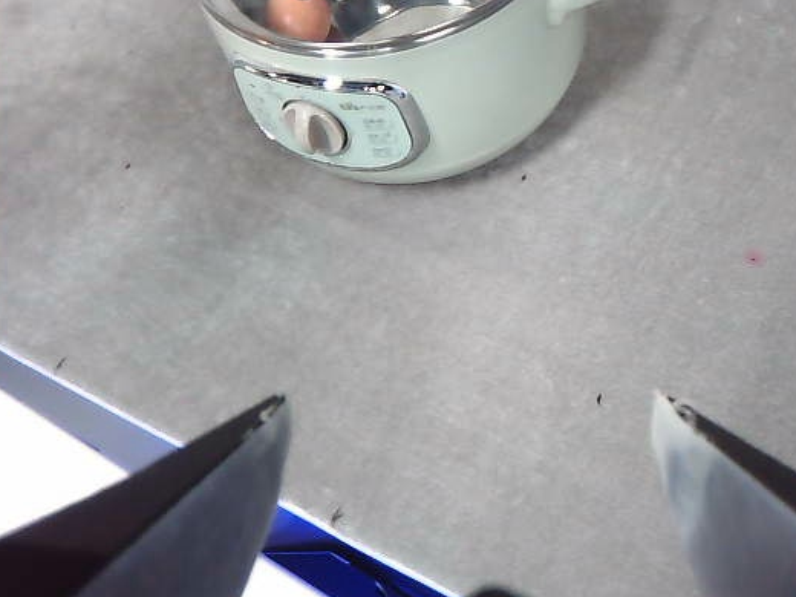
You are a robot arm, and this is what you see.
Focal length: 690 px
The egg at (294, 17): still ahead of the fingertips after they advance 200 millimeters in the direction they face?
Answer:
yes
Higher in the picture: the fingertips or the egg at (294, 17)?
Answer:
the egg at (294, 17)
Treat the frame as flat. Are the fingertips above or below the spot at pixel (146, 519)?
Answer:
above
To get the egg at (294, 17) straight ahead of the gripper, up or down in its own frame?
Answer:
up
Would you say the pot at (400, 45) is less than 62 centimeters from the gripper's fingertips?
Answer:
yes
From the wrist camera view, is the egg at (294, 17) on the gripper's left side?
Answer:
yes
